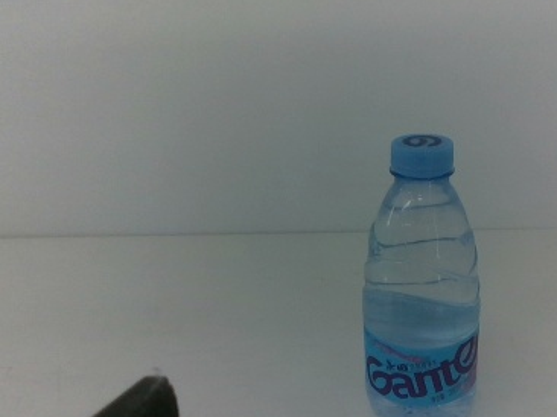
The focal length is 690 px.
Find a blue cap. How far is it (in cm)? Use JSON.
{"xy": [422, 152], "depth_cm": 33.5}
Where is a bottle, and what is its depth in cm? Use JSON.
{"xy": [422, 303], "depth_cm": 35.7}
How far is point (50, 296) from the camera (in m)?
0.56
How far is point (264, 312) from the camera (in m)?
0.52
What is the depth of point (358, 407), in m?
0.41
